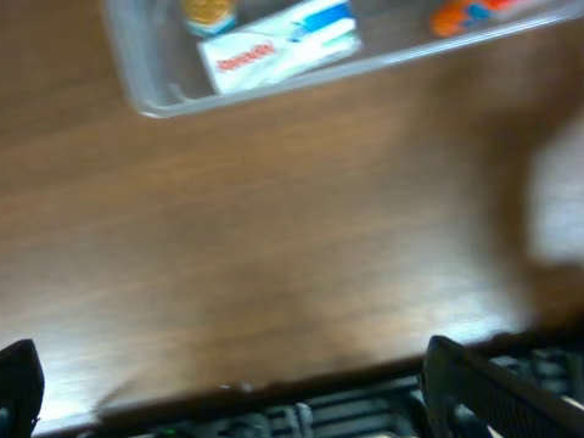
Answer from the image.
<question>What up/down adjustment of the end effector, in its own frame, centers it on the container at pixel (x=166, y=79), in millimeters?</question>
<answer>28 millimeters up.</answer>
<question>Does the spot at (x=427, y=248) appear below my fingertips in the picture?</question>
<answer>No.</answer>
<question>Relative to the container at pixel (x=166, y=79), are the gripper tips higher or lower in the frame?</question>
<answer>Lower.</answer>
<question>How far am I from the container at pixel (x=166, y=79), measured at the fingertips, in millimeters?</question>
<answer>325 millimeters.</answer>
